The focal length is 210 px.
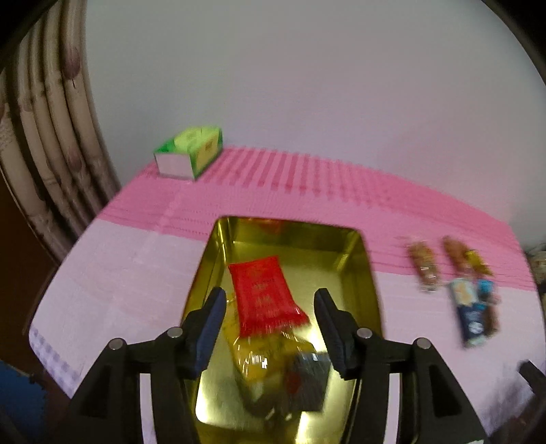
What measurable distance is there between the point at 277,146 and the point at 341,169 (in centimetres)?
16.2

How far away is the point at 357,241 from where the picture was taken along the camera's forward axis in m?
0.240

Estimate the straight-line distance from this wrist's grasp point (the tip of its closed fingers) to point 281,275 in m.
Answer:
0.090

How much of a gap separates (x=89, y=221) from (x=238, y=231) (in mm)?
756

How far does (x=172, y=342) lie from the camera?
68 millimetres

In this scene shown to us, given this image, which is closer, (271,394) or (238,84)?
(271,394)

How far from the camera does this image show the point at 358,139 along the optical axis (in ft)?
1.351

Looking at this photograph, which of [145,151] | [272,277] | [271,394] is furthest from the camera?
[145,151]

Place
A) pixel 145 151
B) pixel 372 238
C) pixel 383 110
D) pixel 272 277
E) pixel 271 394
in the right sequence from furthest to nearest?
pixel 145 151
pixel 383 110
pixel 372 238
pixel 272 277
pixel 271 394

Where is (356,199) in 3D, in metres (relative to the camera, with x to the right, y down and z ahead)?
(0.163, -0.066, 0.364)

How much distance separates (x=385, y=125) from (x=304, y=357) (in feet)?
1.540

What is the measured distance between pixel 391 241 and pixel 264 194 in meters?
0.227

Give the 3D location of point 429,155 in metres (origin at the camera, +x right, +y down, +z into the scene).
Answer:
(0.395, -0.198, 0.376)

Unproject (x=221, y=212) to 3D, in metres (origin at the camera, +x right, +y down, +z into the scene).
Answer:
(-0.075, -0.036, 0.322)

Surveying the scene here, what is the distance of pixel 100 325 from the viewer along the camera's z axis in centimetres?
18.1

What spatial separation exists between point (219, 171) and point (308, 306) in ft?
1.014

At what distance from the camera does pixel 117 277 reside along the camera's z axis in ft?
0.755

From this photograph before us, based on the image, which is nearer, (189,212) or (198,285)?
(198,285)

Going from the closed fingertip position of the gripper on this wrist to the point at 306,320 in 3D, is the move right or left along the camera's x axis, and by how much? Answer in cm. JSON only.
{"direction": "right", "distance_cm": 3.4}

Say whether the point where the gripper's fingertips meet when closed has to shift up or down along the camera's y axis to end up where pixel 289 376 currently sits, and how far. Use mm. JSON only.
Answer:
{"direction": "down", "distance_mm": 84}

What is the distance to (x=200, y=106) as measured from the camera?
42.6 centimetres

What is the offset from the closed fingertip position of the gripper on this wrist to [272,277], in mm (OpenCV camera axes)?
(3, 9, 87)

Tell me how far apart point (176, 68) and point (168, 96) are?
8.5 cm

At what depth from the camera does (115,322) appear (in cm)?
18.9

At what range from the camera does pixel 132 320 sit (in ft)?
0.644

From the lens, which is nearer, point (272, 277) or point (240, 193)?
point (272, 277)

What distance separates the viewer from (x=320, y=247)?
0.271 meters
